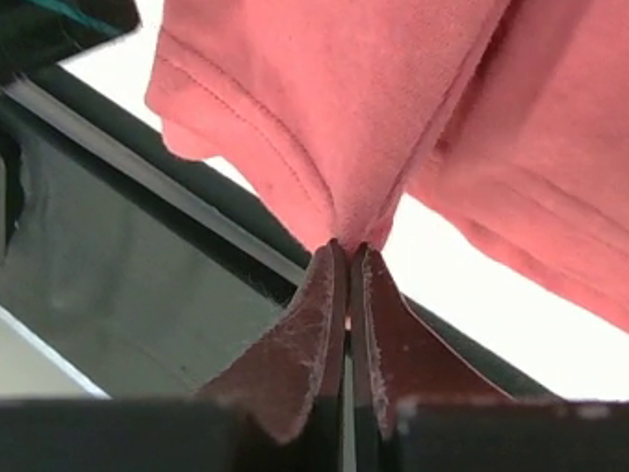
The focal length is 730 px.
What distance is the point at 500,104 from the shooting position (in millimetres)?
170

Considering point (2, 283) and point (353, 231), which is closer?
point (353, 231)

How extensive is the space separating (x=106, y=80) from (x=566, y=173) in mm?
165

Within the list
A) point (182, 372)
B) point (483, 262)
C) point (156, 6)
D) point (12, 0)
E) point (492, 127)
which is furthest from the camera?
point (182, 372)

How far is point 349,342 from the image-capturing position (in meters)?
0.104

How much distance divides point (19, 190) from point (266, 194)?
156 millimetres

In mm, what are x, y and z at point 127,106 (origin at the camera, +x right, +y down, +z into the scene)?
(-66, -46, 257)

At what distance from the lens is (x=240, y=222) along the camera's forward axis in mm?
255

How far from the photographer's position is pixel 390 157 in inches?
6.03

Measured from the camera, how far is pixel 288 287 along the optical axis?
0.257 m

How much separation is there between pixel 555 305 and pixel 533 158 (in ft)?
0.153

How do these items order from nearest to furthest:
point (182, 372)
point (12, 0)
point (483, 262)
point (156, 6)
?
point (12, 0), point (483, 262), point (156, 6), point (182, 372)

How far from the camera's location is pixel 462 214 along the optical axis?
0.614 feet

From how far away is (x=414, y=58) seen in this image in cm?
15.3

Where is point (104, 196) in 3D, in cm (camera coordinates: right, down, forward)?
(-8.0, -1.6, 28.4)

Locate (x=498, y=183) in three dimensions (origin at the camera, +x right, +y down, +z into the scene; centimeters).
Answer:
(4.6, -1.3, 18.0)

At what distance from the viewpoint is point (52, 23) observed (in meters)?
0.155

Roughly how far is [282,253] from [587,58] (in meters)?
0.129

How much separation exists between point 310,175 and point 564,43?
0.068 meters

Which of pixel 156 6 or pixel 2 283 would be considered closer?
pixel 156 6

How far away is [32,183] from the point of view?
0.308 m

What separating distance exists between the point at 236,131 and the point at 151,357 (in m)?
0.147

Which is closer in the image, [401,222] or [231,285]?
[401,222]
